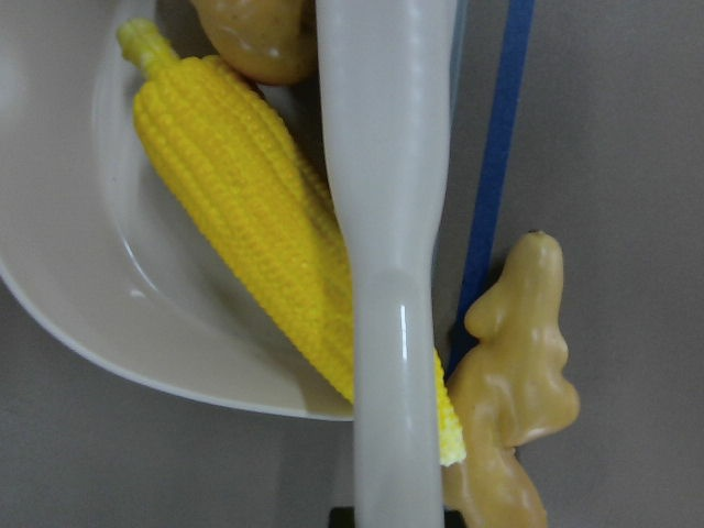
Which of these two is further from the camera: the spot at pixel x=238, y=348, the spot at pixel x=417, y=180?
spot at pixel x=238, y=348
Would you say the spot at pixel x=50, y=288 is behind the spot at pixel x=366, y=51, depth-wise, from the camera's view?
Yes.
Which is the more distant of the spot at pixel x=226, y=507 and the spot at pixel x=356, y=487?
spot at pixel x=226, y=507
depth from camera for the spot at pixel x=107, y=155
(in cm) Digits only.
22.8
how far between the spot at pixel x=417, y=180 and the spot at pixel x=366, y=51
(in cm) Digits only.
3.8
